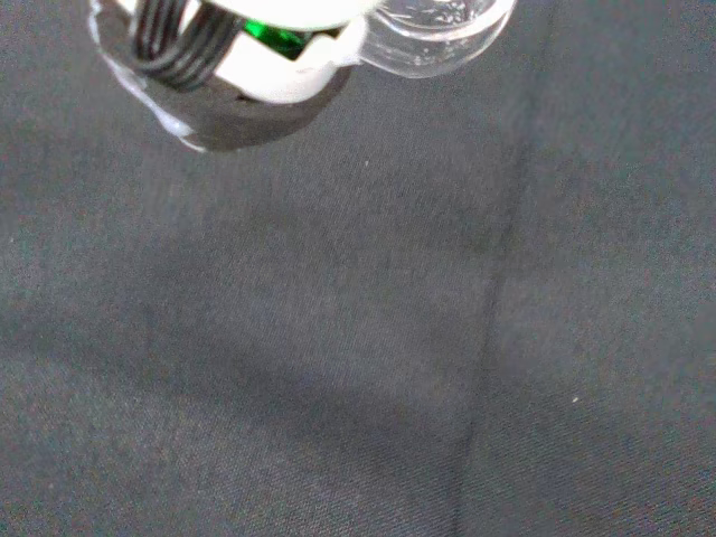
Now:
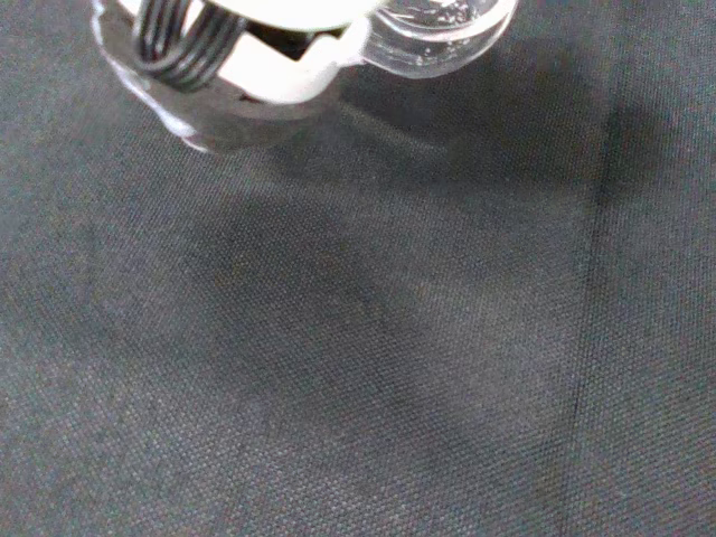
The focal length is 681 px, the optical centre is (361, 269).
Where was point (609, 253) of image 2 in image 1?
[501, 327]
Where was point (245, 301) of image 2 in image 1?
[253, 356]
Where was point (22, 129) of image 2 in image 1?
[93, 226]
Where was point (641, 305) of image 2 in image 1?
[520, 364]
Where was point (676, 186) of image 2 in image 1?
[550, 280]
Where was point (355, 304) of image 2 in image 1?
[328, 360]
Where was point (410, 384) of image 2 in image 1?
[363, 415]
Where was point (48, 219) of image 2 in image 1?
[115, 295]
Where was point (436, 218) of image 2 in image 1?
[386, 299]
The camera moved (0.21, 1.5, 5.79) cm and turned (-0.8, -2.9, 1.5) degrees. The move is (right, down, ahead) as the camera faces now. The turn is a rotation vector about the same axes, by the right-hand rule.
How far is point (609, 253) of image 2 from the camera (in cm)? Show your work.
Match in image 1: (501, 327)
Lens distortion: small
Corrected for the turn = (501, 327) rotated by (0.8, 2.9, -1.5) degrees = (539, 314)
Parallax in x = 539 - 609 = -70 px
Pixels from centre = 539 - 361 = 178 px
Depth = (focal length * move right - pixels from centre * move ahead) / parallax = (681 * 0.21 - 178 * 5.79) / (-70) = (143.01 - 1030.62) / (-70) = -887.61 / (-70) = 12.7 cm
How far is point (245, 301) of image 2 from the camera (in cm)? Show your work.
Match in image 1: (253, 356)
Lens distortion: small
Corrected for the turn = (253, 356) rotated by (0.8, 2.9, -1.5) degrees = (290, 348)
Parallax in y = 348 - 301 = 47 px
Pixels from centre = 348 - 269 = 79 px
Depth = (focal length * move down - pixels from centre * move ahead) / parallax = (681 * 1.5 - 79 * 5.79) / 47 = (1021.5 - 457.41) / 47 = 564.09 / 47 = 12.0 cm
